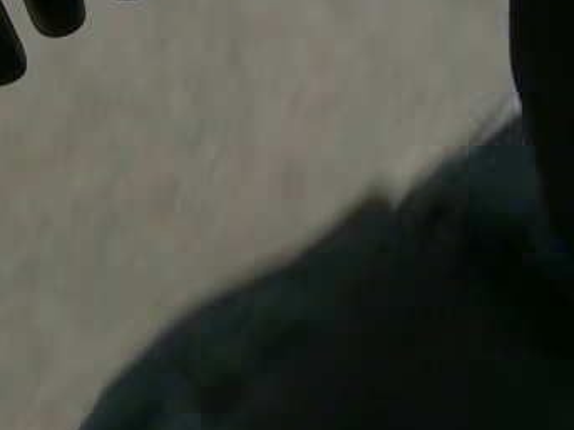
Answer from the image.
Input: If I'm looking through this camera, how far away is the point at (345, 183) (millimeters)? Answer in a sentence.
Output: Looking through the camera, the point at (345, 183) is about 573 millimetres away.
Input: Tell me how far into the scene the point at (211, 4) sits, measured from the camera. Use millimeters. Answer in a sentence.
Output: The point at (211, 4) has a depth from the camera of 525 millimetres.
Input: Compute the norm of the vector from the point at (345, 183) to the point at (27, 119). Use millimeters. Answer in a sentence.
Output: The point at (27, 119) lies at a distance from the point at (345, 183) of about 264 millimetres.
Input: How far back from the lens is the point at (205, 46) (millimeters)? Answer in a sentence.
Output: The distance from the camera to the point at (205, 46) comes out to 526 millimetres.
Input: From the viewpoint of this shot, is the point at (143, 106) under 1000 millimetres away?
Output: yes
